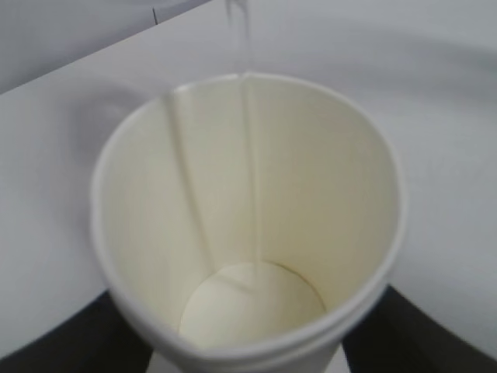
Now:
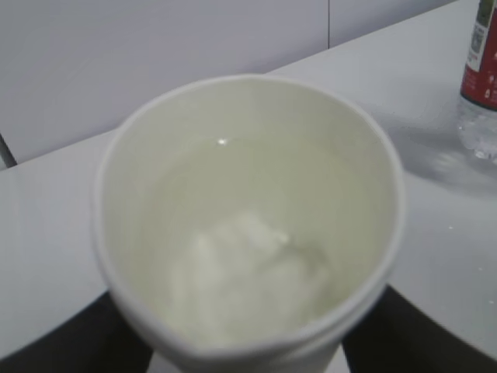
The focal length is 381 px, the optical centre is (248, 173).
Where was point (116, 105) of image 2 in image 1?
out of view
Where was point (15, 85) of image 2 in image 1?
out of view
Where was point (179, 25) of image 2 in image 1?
out of view
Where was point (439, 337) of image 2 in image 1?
on the gripper
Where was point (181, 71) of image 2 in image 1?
out of view
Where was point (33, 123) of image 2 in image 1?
out of view
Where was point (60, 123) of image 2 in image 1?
out of view
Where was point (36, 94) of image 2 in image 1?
out of view
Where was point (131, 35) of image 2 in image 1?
out of view
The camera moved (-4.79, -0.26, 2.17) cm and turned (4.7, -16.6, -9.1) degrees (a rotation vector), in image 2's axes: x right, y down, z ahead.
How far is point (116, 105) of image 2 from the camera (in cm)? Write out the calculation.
In image 1: out of view, so can't triangulate
Estimated depth: about 38.6 cm
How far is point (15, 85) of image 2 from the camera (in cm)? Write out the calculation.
In image 1: out of view, so can't triangulate
Estimated depth: about 32.6 cm
